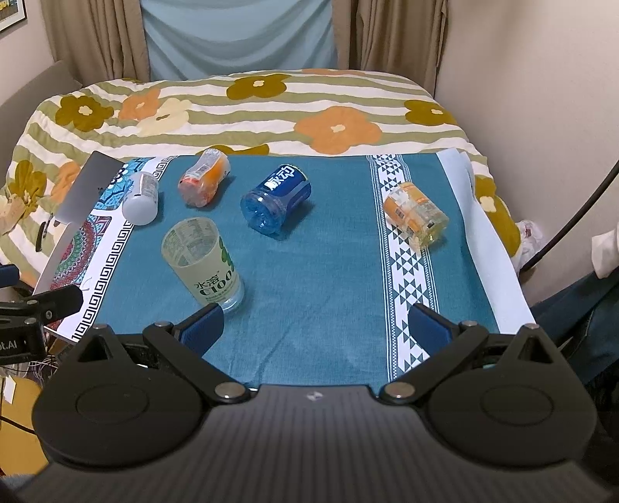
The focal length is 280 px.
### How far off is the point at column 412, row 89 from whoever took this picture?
1134 millimeters

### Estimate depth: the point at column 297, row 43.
1340 millimeters

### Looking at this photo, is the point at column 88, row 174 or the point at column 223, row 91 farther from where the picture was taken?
The point at column 223, row 91

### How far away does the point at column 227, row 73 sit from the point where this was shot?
1443 millimeters

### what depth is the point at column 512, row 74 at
688 millimeters

